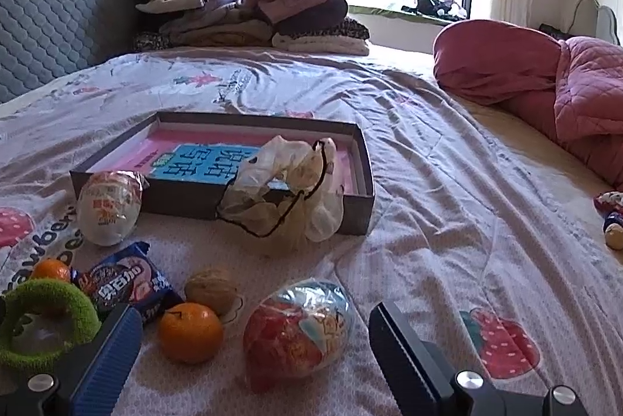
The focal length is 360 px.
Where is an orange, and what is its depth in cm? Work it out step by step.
Position in the image: (191, 330)
Endpoints: (158, 329), (223, 336)
Span in the image = sqrt((223 - 158)**2 + (336 - 329)**2) = 65 px
Actual span ~ 3.8 cm
Depth = focal length * actual span / span in the image = 360 * 3.8 / 65 = 21.0 cm
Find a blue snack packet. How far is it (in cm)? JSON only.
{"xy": [126, 277], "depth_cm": 22.8}
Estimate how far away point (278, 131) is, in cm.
50.3
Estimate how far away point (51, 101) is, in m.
0.678
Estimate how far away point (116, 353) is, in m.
0.091
